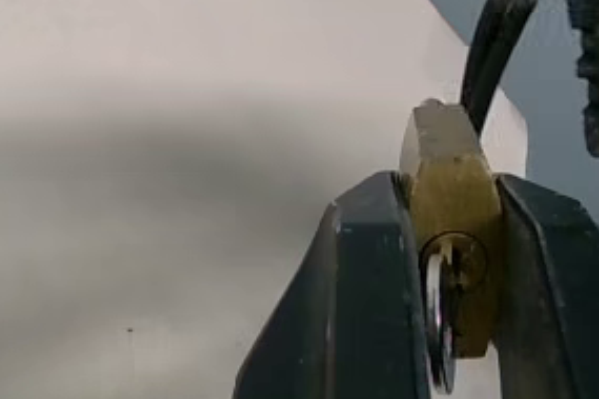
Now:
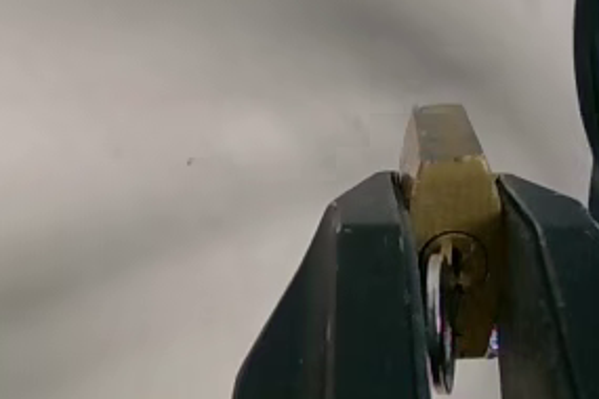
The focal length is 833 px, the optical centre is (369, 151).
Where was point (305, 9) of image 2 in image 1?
[242, 141]
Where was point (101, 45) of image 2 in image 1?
[40, 199]
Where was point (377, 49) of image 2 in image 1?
[312, 174]
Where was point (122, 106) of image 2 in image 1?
[61, 260]
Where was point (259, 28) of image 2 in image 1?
[196, 165]
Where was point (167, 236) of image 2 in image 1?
[106, 393]
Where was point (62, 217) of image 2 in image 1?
[0, 384]
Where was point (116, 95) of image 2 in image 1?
[55, 250]
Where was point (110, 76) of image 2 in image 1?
[49, 231]
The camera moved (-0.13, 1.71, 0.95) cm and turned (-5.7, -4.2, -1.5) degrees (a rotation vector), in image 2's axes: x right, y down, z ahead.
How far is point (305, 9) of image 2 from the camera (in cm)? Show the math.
Match in image 1: (242, 141)
Lens distortion: small
Corrected for the turn = (242, 141) rotated by (5.7, 4.2, 1.5) degrees = (305, 56)
Shift in y = 56 - 9 = 47 px
Pixels from centre = 56 - 151 = -95 px
Depth = (focal length * move down - pixels from centre * move ahead) / shift = (833 * 1.71 - (-95) * 0.95) / 47 = (1424.43 - (-90.25)) / 47 = 1514.68 / 47 = 32.2 cm
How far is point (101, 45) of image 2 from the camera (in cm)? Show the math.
Match in image 1: (40, 199)
Lens distortion: small
Corrected for the turn = (40, 199) rotated by (5.7, 4.2, 1.5) degrees = (109, 108)
Shift in y = 108 - 45 = 63 px
Pixels from centre = 108 - 151 = -43 px
Depth = (focal length * move down - pixels from centre * move ahead) / shift = (833 * 1.71 - (-43) * 0.95) / 63 = (1424.43 - (-40.85)) / 63 = 1465.28 / 63 = 23.3 cm
